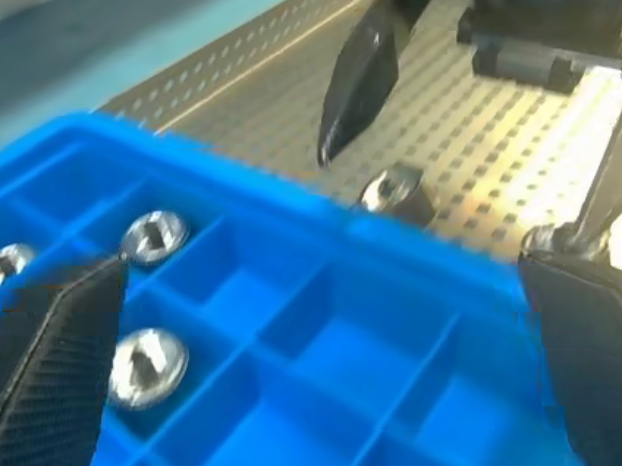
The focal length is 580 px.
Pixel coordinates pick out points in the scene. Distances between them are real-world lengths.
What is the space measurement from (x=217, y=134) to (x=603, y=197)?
295 mm

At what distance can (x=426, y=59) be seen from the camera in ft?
1.536

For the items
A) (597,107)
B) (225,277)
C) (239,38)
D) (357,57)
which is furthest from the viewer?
(239,38)

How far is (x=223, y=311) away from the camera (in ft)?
0.866

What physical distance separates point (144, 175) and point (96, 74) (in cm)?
26.1

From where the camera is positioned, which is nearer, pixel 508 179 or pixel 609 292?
pixel 609 292

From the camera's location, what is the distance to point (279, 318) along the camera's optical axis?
0.224 metres

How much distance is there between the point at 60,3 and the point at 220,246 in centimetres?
53.3

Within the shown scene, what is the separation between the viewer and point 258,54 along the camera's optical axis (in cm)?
49.2

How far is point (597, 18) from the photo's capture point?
17.8 centimetres

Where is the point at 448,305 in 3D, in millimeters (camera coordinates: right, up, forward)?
(49, -26, 214)

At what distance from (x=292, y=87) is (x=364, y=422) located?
32.4 cm

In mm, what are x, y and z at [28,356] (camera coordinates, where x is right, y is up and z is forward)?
(-33, -15, 65)

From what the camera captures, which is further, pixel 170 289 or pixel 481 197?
pixel 481 197

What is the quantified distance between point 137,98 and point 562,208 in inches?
11.16

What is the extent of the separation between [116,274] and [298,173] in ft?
0.896

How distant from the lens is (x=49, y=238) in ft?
0.900

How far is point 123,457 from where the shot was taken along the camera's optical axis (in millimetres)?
192

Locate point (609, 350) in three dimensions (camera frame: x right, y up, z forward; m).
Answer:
(0.040, -0.016, 0.080)

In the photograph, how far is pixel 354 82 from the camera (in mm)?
189

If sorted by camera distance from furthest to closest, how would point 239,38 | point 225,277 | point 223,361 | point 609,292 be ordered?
point 239,38 → point 225,277 → point 223,361 → point 609,292

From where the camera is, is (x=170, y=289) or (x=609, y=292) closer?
(x=609, y=292)

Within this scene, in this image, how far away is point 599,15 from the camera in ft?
0.583
